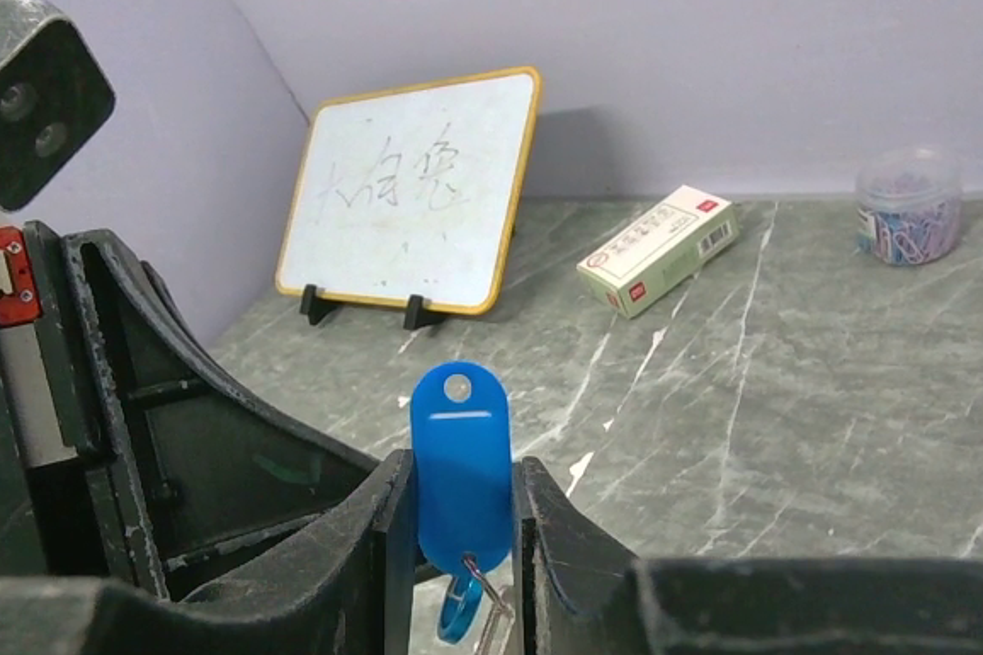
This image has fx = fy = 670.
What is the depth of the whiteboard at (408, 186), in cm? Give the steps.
Real size ≈ 20.9 cm
Endpoints: (384, 303), (429, 85)
Size in pixels = √((429 - 384)² + (303 - 85)²) = 223 px
Depth = focal length · real size / size in pixels = 670 · 20.9 / 223 = 62.8 cm
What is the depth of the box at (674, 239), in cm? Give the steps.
Real size ≈ 11.8 cm
Endpoints: (597, 297), (725, 201)
Size in pixels = √((725 - 597)² + (297 - 201)²) = 160 px
Depth = focal length · real size / size in pixels = 670 · 11.8 / 160 = 49.4 cm
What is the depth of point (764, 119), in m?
0.525
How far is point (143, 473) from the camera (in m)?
0.147
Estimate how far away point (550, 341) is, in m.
0.526
